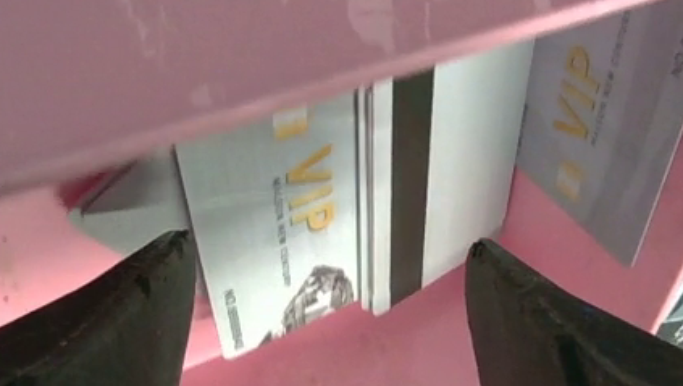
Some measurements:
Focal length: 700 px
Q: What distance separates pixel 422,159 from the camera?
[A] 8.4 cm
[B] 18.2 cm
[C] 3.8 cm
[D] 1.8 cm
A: [B] 18.2 cm
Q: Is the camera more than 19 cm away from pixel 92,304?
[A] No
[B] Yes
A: [A] No
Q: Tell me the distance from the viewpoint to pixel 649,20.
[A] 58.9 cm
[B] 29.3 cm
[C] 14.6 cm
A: [C] 14.6 cm
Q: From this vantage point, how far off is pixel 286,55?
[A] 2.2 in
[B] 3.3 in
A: [B] 3.3 in
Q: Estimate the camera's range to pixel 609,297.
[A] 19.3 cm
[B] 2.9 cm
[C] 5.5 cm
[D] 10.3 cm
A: [A] 19.3 cm
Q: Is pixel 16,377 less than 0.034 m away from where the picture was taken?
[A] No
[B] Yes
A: [A] No
